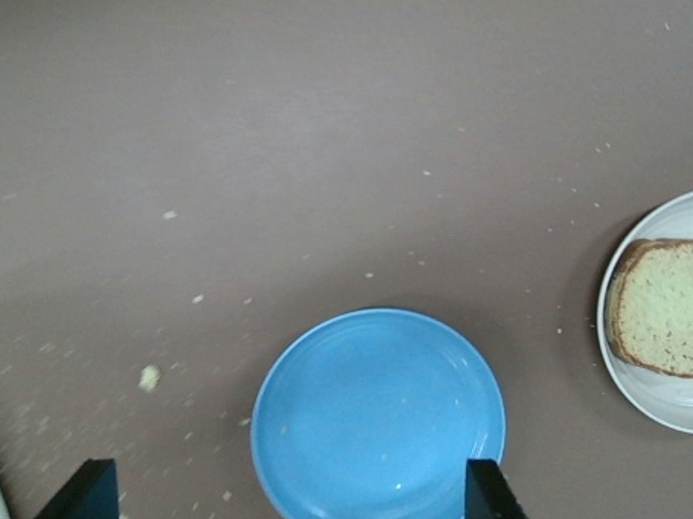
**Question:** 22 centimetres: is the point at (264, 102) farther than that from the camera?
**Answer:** yep

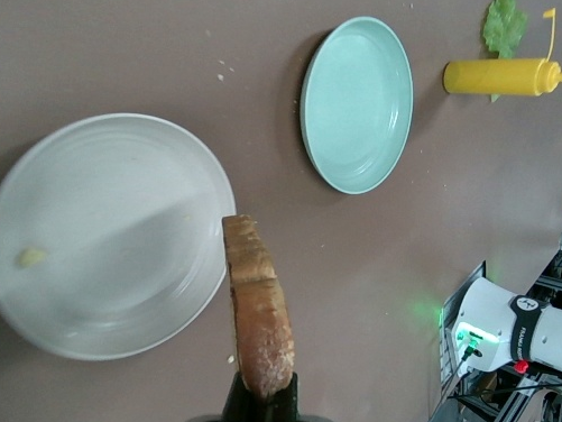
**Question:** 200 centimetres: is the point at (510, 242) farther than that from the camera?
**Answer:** nope

